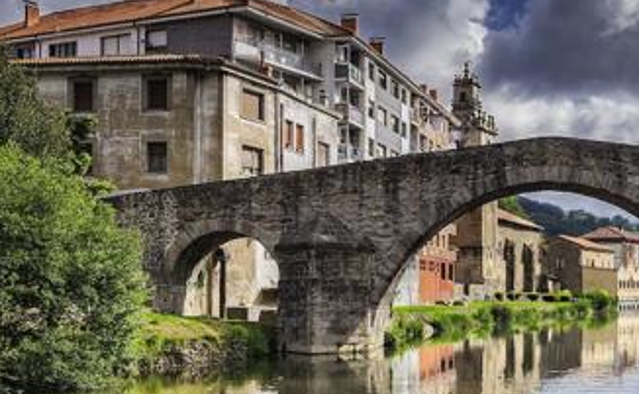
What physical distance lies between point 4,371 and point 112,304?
8.05ft

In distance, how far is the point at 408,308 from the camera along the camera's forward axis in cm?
4666

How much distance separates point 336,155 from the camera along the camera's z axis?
50.9 meters

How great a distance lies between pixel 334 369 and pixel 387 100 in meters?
33.2

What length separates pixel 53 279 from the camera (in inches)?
870

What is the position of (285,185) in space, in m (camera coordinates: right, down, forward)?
(-1.02, -0.36, 33.62)

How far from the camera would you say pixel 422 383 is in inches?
1025

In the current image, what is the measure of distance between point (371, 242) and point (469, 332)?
1803 cm

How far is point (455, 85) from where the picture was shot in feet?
239

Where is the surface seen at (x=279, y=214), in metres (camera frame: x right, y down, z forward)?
(-1.20, 0.53, 33.64)

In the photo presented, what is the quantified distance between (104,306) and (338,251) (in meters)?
10.7

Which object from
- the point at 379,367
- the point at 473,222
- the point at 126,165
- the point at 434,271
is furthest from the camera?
the point at 473,222

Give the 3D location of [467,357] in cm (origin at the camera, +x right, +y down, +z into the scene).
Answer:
(459, 499, 3428)

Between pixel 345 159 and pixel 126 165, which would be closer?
pixel 126 165

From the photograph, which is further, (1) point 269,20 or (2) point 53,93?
(1) point 269,20

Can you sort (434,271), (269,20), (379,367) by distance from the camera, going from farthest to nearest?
1. (434,271)
2. (269,20)
3. (379,367)

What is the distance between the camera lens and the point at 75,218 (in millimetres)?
22956

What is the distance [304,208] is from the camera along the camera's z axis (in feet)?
109

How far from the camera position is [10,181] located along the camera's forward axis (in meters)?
22.8

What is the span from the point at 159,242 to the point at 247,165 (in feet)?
23.4

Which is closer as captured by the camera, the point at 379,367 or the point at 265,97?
the point at 379,367

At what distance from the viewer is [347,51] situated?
175ft

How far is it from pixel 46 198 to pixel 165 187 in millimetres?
15753
